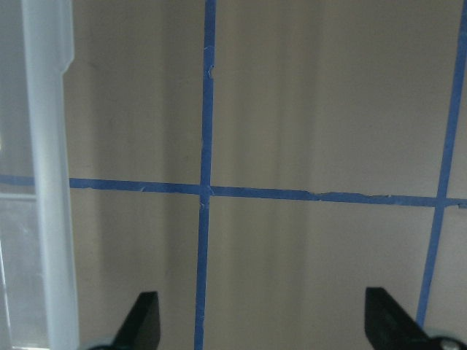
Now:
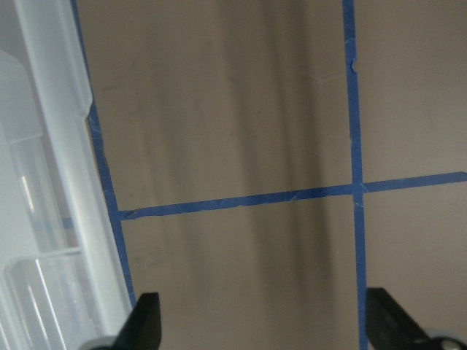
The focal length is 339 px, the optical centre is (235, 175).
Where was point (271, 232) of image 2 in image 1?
[117, 219]
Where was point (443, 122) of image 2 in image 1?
[290, 141]
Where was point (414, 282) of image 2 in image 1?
[252, 290]
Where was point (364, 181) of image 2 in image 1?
[211, 184]
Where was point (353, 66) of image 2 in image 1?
[210, 73]
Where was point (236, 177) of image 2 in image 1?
[88, 159]
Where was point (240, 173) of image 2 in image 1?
[92, 156]
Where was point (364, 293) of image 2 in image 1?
[203, 293]
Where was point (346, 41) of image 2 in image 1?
[206, 48]
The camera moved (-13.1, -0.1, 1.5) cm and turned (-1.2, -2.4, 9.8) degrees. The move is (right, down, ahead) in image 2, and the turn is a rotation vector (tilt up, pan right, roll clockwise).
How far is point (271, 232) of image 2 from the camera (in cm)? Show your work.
Same point in image 1: (117, 219)
Lens distortion: small
Corrected for the turn = (117, 219) rotated by (1.2, 2.4, -9.8) degrees = (141, 229)
Shift in x = 141 - 271 = -130 px
Pixels from centre = 141 - 235 = -94 px
Depth = (focal length × move right - pixels from centre × move ahead) / shift = (339 × (-13.1) - (-94) × 1.5) / (-130) = (-4440.9 - (-141)) / (-130) = -4299.9 / (-130) = 33.1 cm
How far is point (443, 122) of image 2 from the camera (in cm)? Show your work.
Same point in image 1: (290, 141)
Lens distortion: small
Corrected for the turn = (290, 141) rotated by (1.2, 2.4, -9.8) degrees = (297, 123)
Shift in x = 297 - 443 = -146 px
Pixels from centre = 297 - 235 = 62 px
Depth = (focal length × move right - pixels from centre × move ahead) / shift = (339 × (-13.1) - 62 × 1.5) / (-146) = (-4440.9 - 93) / (-146) = -4533.9 / (-146) = 31.1 cm
